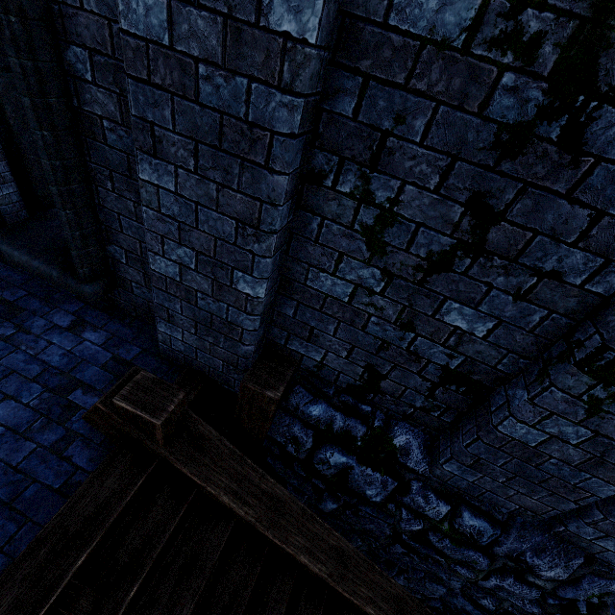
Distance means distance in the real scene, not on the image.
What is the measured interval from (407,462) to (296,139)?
283 centimetres

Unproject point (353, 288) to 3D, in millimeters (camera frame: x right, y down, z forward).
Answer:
(339, -139, 2285)

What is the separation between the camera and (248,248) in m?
2.04

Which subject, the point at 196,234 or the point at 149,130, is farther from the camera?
the point at 196,234

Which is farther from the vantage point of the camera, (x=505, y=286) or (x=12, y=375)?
(x=12, y=375)

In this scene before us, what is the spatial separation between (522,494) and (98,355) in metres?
4.06

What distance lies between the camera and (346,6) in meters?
1.41

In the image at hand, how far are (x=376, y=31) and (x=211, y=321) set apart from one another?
85.3 inches

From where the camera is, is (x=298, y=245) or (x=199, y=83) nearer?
(x=199, y=83)

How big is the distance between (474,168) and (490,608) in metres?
4.28

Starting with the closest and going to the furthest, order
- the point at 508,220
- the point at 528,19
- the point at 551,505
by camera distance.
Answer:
the point at 528,19 → the point at 508,220 → the point at 551,505

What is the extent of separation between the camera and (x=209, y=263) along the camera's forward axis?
2.25 meters

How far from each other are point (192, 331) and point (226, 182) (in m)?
1.49

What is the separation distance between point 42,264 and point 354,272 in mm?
3093

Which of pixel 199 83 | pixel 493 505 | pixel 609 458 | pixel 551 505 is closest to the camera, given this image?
pixel 199 83

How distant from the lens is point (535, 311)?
1.91 meters

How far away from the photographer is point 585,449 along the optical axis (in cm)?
203

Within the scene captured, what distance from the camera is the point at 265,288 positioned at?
225 cm

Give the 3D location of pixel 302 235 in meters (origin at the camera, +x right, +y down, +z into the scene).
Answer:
(-0.04, -0.51, 2.18)

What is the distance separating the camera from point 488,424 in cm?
227

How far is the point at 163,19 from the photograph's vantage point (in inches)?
56.6

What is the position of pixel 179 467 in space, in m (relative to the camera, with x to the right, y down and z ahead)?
(-0.96, 1.20, 2.30)

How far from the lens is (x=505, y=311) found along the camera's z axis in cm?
198
